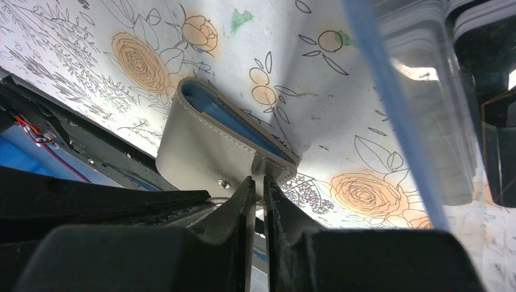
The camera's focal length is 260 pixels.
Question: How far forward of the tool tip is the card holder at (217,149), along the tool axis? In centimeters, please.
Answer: Close to 1 cm.

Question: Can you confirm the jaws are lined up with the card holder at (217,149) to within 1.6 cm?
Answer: no

